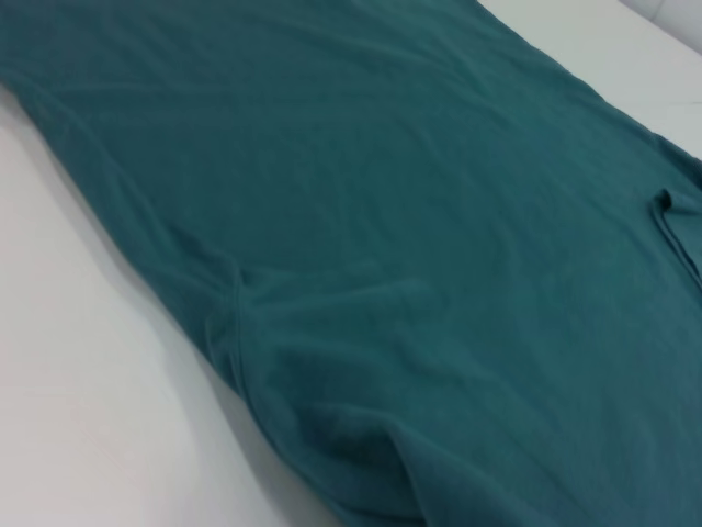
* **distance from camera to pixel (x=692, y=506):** 29.3 centimeters
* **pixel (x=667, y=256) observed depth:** 45.0 centimeters
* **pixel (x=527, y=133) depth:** 53.2 centimeters
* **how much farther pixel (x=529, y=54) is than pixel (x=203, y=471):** 42.4 centimeters
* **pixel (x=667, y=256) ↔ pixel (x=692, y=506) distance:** 20.3 centimeters
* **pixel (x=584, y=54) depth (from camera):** 73.6 centimeters
